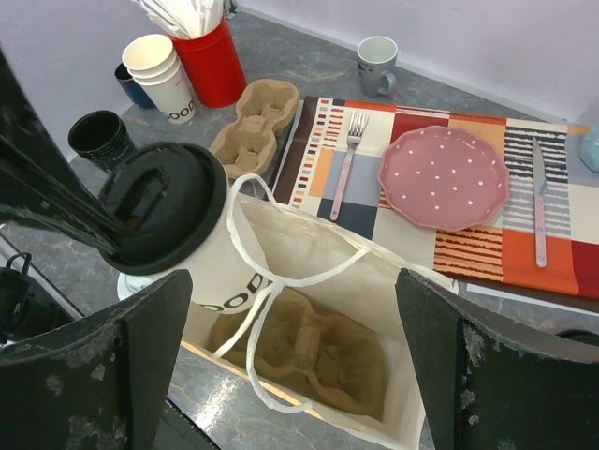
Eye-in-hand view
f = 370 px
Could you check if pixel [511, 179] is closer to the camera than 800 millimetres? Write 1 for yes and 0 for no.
1

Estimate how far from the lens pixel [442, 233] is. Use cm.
Roughly 54.6 centimetres

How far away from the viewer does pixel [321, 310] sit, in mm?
Roughly 445 millimetres

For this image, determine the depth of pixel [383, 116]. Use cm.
Roughly 65.9 centimetres

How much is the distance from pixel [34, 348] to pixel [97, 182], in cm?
Roughly 69.8 centimetres

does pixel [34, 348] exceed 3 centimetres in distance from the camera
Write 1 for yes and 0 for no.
1

